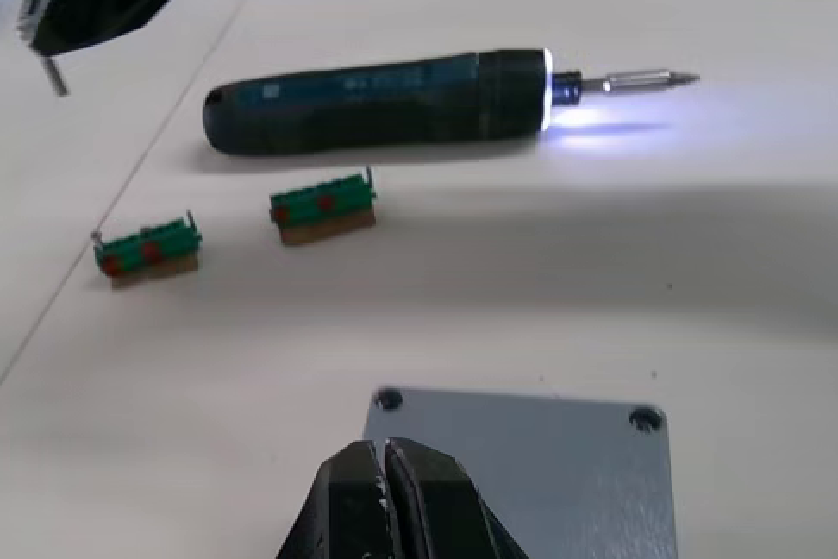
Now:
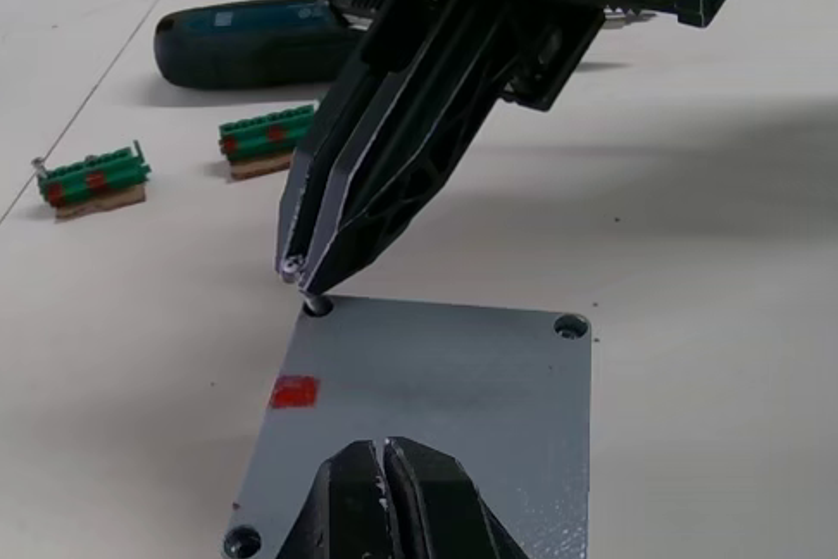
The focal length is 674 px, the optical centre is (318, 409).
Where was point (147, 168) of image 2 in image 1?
[199, 237]
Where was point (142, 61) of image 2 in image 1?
[191, 128]
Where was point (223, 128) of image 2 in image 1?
[273, 198]
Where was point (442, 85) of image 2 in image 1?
moved
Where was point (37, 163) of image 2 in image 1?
[94, 236]
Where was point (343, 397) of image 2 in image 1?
hidden
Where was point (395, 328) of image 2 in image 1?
[482, 425]
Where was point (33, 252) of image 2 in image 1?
[91, 323]
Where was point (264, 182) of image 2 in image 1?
[318, 249]
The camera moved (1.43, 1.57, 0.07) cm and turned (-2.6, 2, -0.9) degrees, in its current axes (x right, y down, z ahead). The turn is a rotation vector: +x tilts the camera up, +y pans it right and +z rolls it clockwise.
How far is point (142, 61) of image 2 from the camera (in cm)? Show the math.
Match in image 1: (191, 128)
Lens distortion: small
Without the rotation = (191, 128) rotated by (2.6, -2, 0.9) degrees = (168, 87)
Shift in x = 168 - 142 = 26 px
Pixels from centre = 168 - 318 = -150 px
Depth = (focal length · move right - pixels from centre · move ahead) / shift = (674 · 1.43 - (-150) · 0.07) / 26 = (963.82 - (-10.5)) / 26 = 974.32 / 26 = 37.5 cm
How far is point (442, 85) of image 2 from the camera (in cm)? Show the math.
Match in image 1: it moved, so can't triangulate
Depth ≈ 14.3 cm
